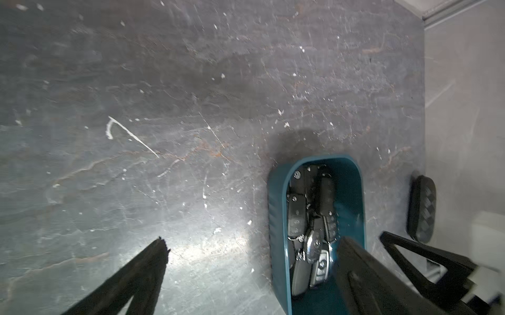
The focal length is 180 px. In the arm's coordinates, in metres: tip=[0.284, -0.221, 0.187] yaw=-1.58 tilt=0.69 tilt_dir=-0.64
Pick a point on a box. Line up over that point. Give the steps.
Box: pixel (276, 218)
Going straight down, the gripper lands at: (199, 197)
Offset right in the picture ≈ 0.103 m
Offset up in the picture ≈ -0.031 m
Picture right, in the arm's axes = (cos(yaw), sin(yaw)) = (cos(-1.58), sin(-1.58)) = (-0.009, -1.000)
Picture up, in the arm's axes = (-sin(yaw), cos(yaw)) = (1.000, -0.009)
Move = offset right · picture right + offset up · picture up = 0.103 · (-0.009, -1.000) + (-0.031) · (1.000, -0.009) = (-0.032, -0.103) m
New position = tip + move = (0.284, -0.221) + (-0.032, -0.103) = (0.252, -0.324) m
Distance to move = √((-0.032)² + (-0.103)²) = 0.108 m
Lined up to begin with (within 0.02 m)? 0.108 ≥ 0.02, so no
